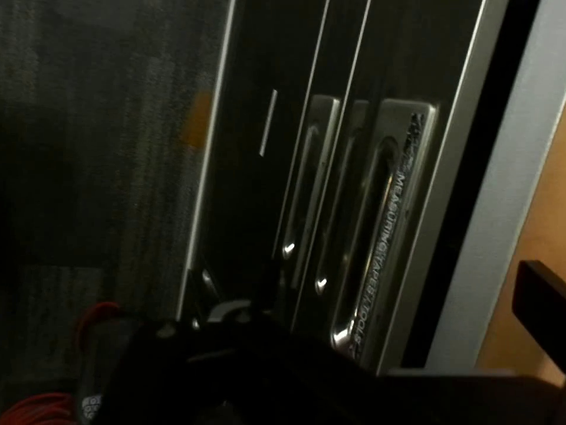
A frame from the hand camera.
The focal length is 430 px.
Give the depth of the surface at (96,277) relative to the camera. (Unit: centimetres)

110.6 centimetres

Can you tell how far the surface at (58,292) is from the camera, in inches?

42.6 inches

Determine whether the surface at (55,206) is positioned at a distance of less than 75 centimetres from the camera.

nope

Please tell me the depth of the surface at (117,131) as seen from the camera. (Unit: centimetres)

103.9 centimetres

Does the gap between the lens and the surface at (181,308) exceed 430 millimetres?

yep

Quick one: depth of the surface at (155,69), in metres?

1.036 metres

